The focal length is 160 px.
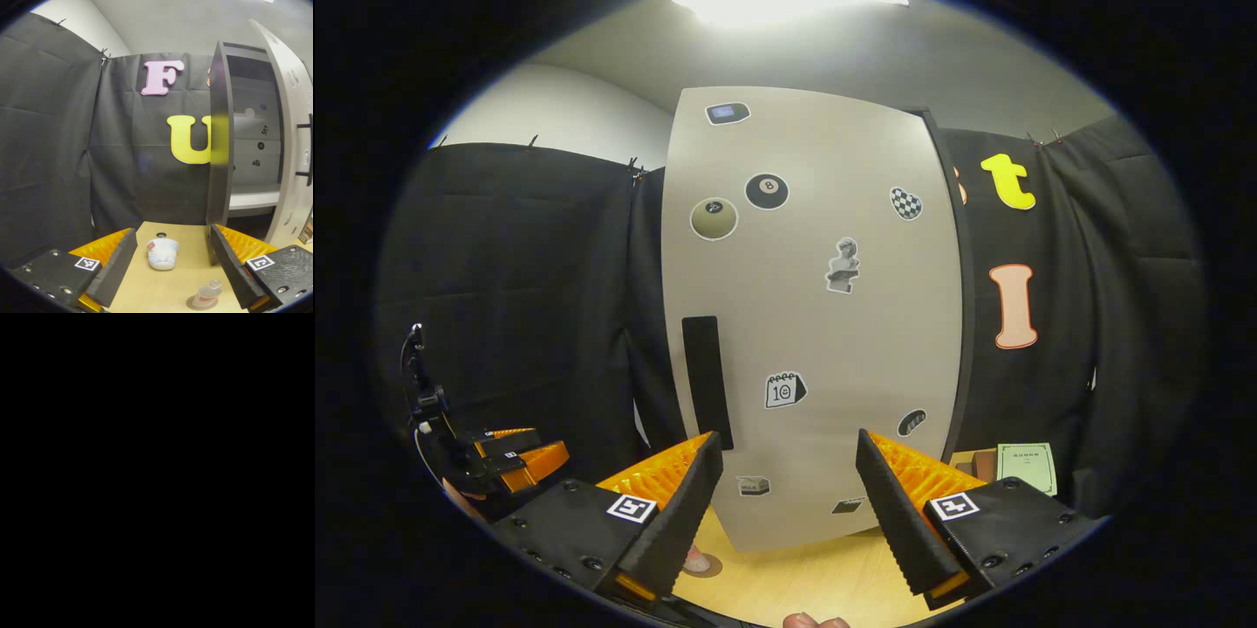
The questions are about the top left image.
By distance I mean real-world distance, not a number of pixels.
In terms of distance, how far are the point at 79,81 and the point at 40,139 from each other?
52.0cm

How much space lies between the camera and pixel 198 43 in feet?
5.792

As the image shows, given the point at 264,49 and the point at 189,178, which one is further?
the point at 189,178

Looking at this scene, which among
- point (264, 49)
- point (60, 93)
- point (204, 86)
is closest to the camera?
point (264, 49)

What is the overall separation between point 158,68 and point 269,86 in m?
0.749

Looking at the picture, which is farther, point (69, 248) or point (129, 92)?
point (129, 92)

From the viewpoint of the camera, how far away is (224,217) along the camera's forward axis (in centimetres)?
41.2

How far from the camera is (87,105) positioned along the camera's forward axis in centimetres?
90.7

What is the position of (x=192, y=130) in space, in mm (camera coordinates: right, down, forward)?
(209, -175, 879)

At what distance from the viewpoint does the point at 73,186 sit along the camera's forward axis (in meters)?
0.782

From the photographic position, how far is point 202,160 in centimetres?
84.9

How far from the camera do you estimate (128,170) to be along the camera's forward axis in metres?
0.918

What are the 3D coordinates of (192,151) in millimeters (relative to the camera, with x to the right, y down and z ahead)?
(206, -31, 862)

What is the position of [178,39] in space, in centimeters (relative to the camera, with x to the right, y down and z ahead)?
(27.6, -210.9, 176.4)

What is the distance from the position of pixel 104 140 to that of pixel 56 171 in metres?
0.370

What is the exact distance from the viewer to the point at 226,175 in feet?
1.402

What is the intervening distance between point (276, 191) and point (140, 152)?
75.5cm

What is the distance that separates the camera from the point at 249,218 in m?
0.616

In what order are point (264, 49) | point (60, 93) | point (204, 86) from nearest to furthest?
point (264, 49), point (60, 93), point (204, 86)

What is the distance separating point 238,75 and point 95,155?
3.220ft

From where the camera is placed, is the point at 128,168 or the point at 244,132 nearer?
the point at 244,132

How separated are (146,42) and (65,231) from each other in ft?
9.690

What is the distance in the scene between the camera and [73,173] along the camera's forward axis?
79.5 cm
